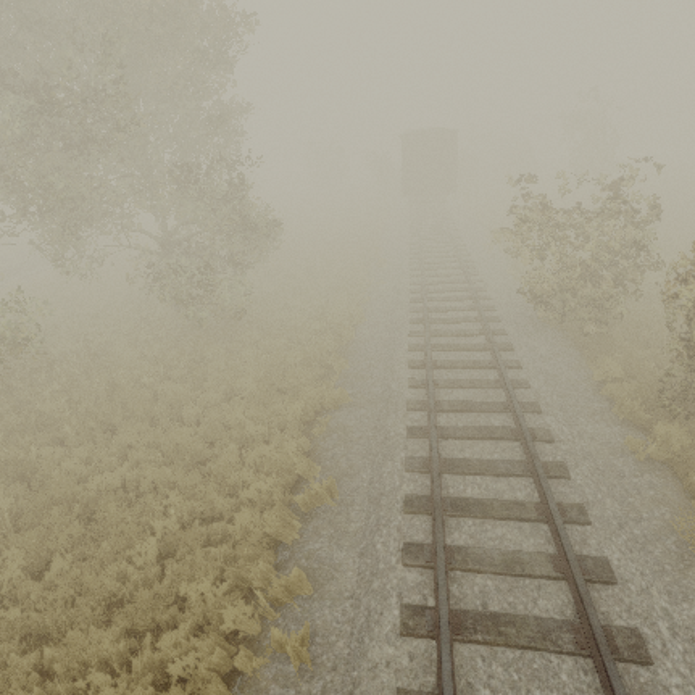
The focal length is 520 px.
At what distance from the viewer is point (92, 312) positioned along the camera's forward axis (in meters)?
20.3

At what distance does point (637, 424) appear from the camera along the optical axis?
34.5 ft

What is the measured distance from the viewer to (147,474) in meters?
9.19

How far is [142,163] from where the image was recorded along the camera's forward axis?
55.0 ft

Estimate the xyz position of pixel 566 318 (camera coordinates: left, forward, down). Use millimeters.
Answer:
(-6051, 15341, -765)

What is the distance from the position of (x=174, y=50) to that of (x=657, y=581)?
51.0 ft

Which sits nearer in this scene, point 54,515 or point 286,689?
point 286,689

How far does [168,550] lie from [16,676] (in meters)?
2.69

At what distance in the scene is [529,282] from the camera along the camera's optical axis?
46.1 feet

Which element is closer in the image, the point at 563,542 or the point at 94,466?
the point at 563,542

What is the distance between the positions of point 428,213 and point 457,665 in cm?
3159

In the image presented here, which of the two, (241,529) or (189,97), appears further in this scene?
(189,97)

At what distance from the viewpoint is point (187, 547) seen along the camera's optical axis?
7522mm

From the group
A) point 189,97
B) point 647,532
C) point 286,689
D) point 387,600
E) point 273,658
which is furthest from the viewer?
point 189,97

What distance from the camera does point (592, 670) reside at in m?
5.37

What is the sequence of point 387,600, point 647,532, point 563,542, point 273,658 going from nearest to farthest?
point 273,658 → point 387,600 → point 563,542 → point 647,532

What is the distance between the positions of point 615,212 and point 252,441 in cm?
1001

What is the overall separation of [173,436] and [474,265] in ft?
48.1

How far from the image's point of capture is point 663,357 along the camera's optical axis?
13.1 metres

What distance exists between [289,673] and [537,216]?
1175cm

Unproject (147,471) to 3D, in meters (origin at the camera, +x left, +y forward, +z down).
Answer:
(3.75, 9.15, 2.32)
